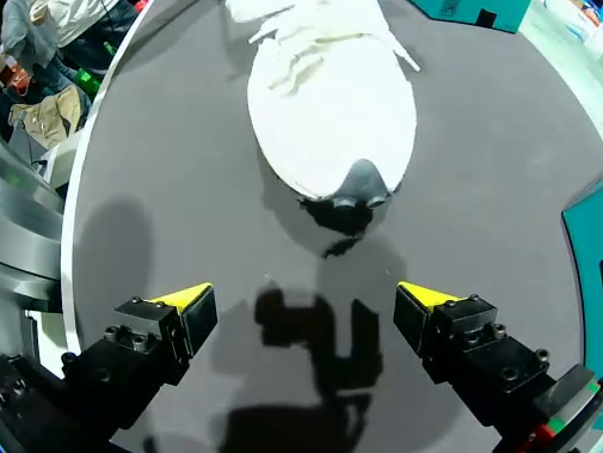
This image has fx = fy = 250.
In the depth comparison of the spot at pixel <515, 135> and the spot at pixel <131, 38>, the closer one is the spot at pixel <515, 135>.
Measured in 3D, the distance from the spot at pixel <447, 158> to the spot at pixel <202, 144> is 26 cm.
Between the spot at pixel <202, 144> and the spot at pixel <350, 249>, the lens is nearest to the spot at pixel <350, 249>.
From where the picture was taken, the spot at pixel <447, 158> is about 22 cm away.
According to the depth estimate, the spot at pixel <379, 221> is 21 cm from the camera.
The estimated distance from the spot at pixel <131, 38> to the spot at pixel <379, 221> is 65 cm.
